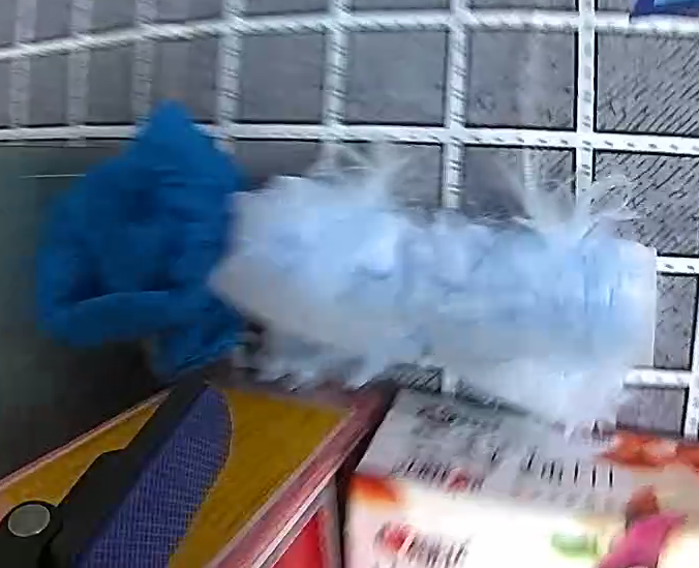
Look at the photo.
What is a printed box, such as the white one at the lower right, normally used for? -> Packaging and holding goods
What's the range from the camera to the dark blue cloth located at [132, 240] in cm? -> 22.6 cm.
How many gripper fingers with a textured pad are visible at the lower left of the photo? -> One gripper finger
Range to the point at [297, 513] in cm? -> 17.6 cm.
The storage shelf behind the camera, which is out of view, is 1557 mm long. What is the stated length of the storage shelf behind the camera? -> The storage shelf is stated to be 1557 mm long.
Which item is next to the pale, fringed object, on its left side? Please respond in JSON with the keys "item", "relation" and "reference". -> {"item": "crumpled blue item", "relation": "next to", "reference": "pale, fringed object"}
